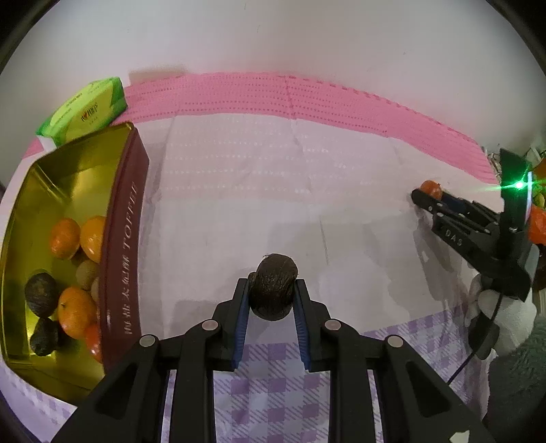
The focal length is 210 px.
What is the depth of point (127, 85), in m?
0.263
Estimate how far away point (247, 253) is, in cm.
16.0
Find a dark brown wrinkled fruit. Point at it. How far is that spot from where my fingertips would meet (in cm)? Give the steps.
Where the fingertips would meet: at (271, 286), depth ≈ 13.1 cm
Dark brown wrinkled fruit: at (272, 282), depth ≈ 11.1 cm
Ahead = object depth - fingertip depth = 11.1 - 13.1 = -2.0 cm
Right of the fingertips ≈ 0.0 cm
Down from the fingertips ≈ -0.8 cm
Straight-line distance = √(ahead² + right² + down²) = √((-2.0)² + 0.0² + (-0.8)²) = 2.2 cm
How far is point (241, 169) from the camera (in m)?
0.194
